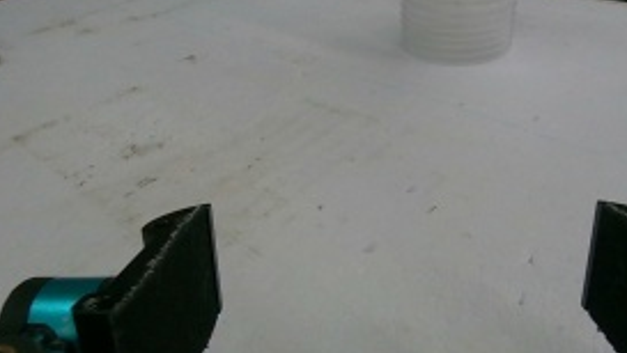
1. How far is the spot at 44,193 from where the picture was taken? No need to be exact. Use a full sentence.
The picture puts the spot at 44,193 at a depth of 23 cm.
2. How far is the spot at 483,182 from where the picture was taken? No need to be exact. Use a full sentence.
The picture puts the spot at 483,182 at a depth of 20 cm.
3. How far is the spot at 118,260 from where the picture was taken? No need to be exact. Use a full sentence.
The picture puts the spot at 118,260 at a depth of 19 cm.
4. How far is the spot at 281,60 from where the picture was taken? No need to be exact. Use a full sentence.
The picture puts the spot at 281,60 at a depth of 33 cm.
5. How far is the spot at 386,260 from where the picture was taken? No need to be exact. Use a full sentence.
The picture puts the spot at 386,260 at a depth of 17 cm.
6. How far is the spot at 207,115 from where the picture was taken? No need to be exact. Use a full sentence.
The picture puts the spot at 207,115 at a depth of 28 cm.
